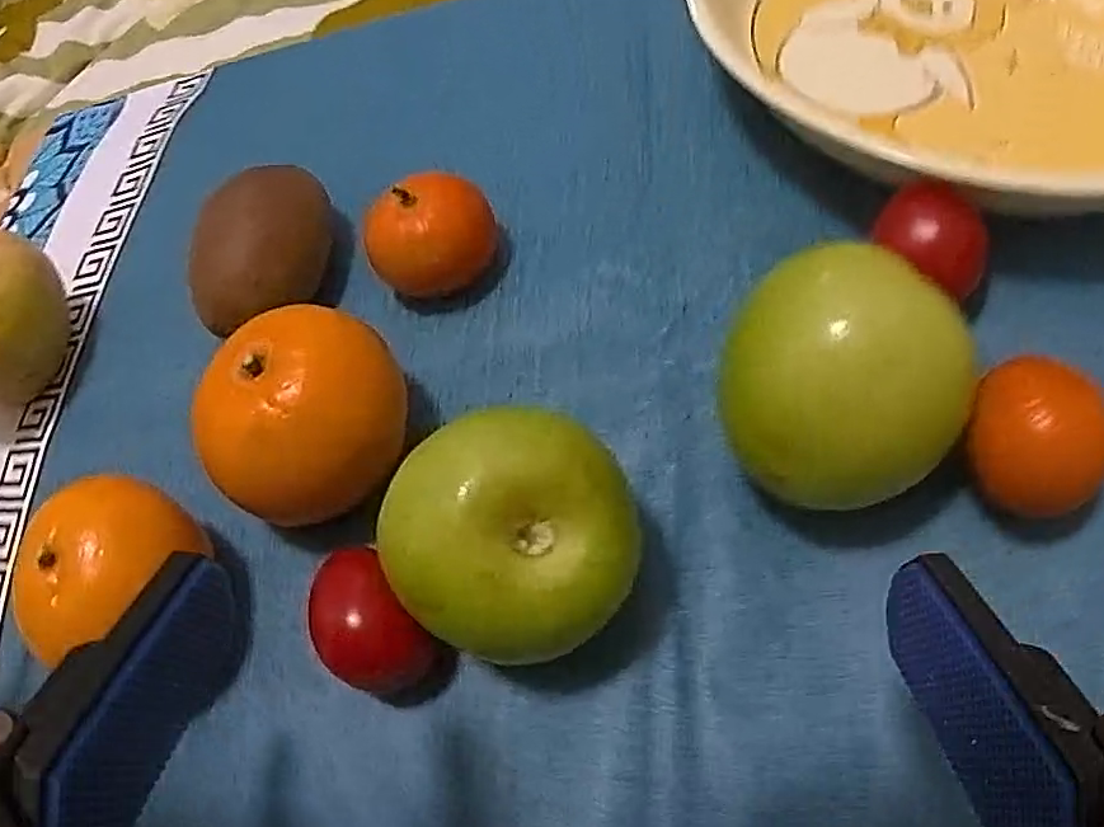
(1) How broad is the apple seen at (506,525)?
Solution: 5.0 centimetres
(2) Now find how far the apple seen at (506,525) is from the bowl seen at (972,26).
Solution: 23.5 centimetres
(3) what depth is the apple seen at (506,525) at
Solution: 14.3 centimetres
